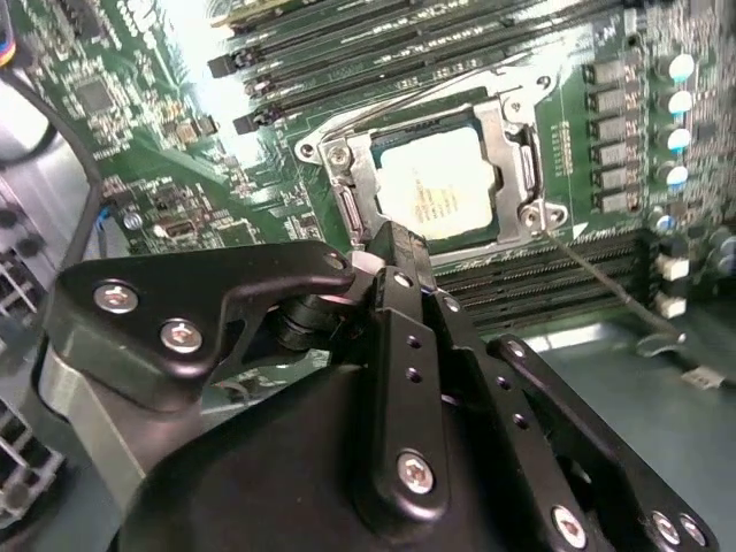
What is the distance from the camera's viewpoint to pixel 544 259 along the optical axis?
208mm

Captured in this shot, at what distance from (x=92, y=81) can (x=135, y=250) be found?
0.075 m

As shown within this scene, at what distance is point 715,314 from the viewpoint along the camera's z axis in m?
0.209

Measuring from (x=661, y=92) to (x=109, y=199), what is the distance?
0.232 meters

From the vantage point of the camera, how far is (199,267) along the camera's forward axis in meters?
0.086

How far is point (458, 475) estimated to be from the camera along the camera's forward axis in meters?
0.075

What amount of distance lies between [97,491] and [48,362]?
21.0 cm

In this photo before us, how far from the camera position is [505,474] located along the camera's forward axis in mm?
73

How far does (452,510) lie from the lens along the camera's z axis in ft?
0.222

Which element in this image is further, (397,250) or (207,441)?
(397,250)

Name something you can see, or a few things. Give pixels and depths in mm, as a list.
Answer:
- socket (346, 190): 190 mm

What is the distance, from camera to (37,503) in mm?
222

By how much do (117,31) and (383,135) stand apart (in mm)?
107

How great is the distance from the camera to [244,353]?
101 millimetres

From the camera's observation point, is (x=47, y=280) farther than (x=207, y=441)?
Yes

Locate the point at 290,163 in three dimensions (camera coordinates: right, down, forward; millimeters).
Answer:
(-32, -46, 191)

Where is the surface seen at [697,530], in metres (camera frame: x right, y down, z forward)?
(0.060, 0.047, 0.082)

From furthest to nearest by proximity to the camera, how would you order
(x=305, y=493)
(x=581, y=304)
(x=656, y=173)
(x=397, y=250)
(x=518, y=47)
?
(x=581, y=304) → (x=656, y=173) → (x=518, y=47) → (x=397, y=250) → (x=305, y=493)
